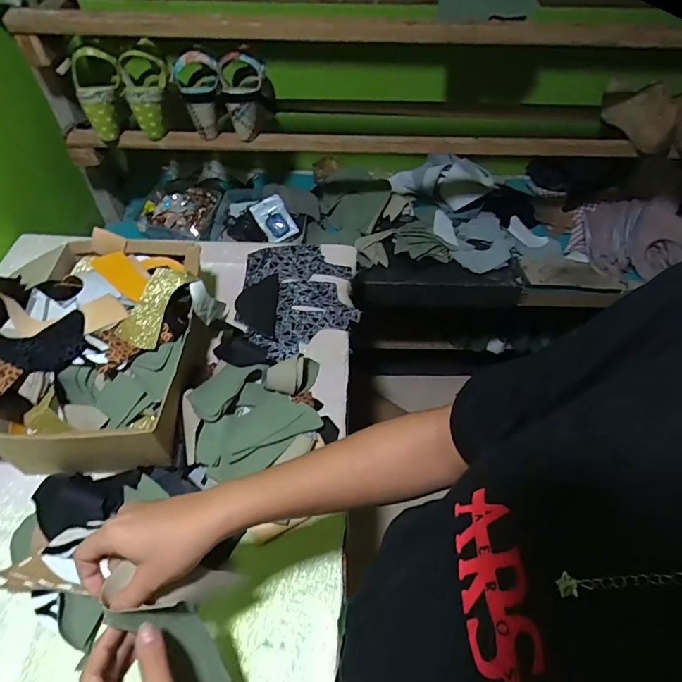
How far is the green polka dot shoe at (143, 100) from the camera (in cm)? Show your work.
Opposite edges: (137, 48), (154, 140)
True size across the view ≈ 16.6 cm
Size in the image = sqrt((154 - 137)^2 + (140 - 48)^2) = 94 px
Focal length ≈ 460 px
Depth = focal length * true size / size in the image = 460 * 16.6 / 94 = 81.2 cm
